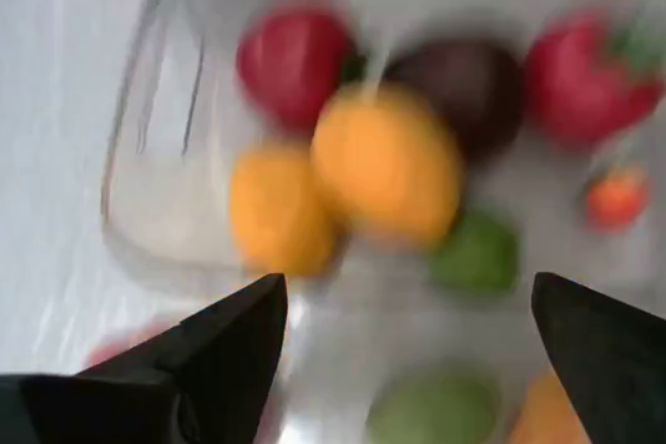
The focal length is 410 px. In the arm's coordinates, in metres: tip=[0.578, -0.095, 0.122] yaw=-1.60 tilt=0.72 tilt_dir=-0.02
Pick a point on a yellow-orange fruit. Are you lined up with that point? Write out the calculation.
Yellow-orange fruit: at (388, 164)
Spot straight below the gripper: (394, 336)
Gap right in the image ≈ -0.005 m
Gap up in the image ≈ 0.063 m
Image right, in the arm's axes = (cos(yaw), sin(yaw)) = (cos(-1.60), sin(-1.60)) = (-0.029, -1.000)
Image up, in the arm's axes = (-sin(yaw), cos(yaw)) = (1.000, -0.029)
Move = gap right × image right + gap up × image up = -0.005 × (-0.029, -1.000) + 0.063 × (1.000, -0.029) = (0.063, 0.003) m
Goal = tip + move = (0.578, -0.095) + (0.063, 0.003) = (0.641, -0.092) m
Length of the move = √(0.063² + 0.003²) = 0.063 m
Lined up (within 0.02 m)? 0.063 ≥ 0.02, so no
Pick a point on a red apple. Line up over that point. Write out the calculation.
Red apple: at (296, 57)
Spot straight below the gripper: (394, 336)
Gap right in the image ≈ -0.046 m
Gap up in the image ≈ 0.119 m
Image right, in the arm's axes = (cos(yaw), sin(yaw)) = (cos(-1.60), sin(-1.60)) = (-0.029, -1.000)
Image up, in the arm's axes = (-sin(yaw), cos(yaw)) = (1.000, -0.029)
Move = gap right × image right + gap up × image up = -0.046 × (-0.029, -1.000) + 0.119 × (1.000, -0.029) = (0.120, 0.043) m
Goal = tip + move = (0.578, -0.095) + (0.120, 0.043) = (0.698, -0.052) m
Length of the move = √(0.120² + 0.043²) = 0.127 m
Lined up before the move (within 0.02 m)? 0.127 ≥ 0.02, so no
